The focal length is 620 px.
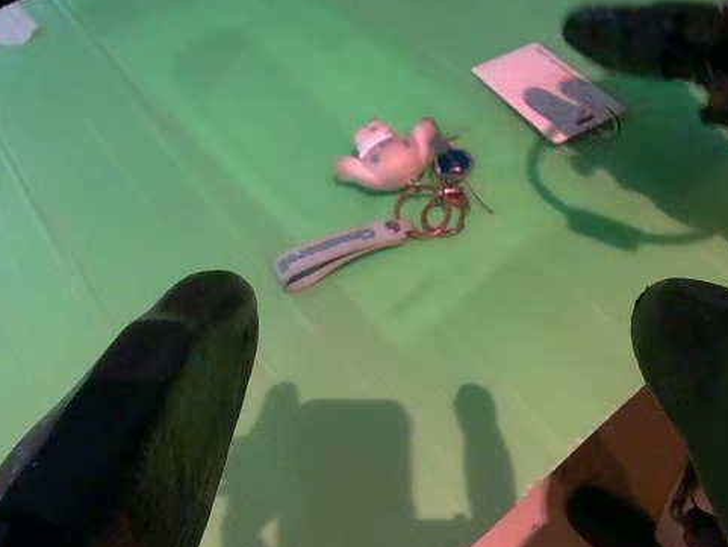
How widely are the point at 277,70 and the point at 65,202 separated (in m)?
0.145

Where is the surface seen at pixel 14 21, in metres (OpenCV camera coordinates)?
(-0.239, -0.173, 0.427)

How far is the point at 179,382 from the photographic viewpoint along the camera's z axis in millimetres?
71

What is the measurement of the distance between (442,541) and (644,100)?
10.51 inches

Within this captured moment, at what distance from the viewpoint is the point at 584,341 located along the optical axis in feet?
0.880

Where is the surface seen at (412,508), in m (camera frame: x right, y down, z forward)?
(0.019, 0.090, 0.237)

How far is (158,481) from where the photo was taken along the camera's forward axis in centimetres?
6.6

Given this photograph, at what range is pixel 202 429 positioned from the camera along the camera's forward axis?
0.078 meters

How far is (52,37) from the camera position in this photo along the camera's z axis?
16.35 inches

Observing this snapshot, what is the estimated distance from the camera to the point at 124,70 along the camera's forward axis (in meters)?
0.391

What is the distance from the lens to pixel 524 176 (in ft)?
1.046

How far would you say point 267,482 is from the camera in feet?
0.806

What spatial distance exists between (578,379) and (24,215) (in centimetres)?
28.9

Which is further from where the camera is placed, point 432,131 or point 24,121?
point 24,121

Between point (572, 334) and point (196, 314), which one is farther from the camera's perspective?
point (572, 334)

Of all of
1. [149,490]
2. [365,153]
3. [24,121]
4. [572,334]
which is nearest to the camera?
[149,490]

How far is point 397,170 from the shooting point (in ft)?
0.991

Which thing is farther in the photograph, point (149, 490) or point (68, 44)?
point (68, 44)

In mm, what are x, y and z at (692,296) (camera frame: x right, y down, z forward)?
(48, 3, 86)

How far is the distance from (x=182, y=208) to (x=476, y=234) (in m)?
0.153

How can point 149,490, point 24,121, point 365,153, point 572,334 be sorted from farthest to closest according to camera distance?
point 24,121
point 365,153
point 572,334
point 149,490

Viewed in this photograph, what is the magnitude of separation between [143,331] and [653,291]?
0.076m

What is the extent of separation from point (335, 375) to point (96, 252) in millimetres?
140
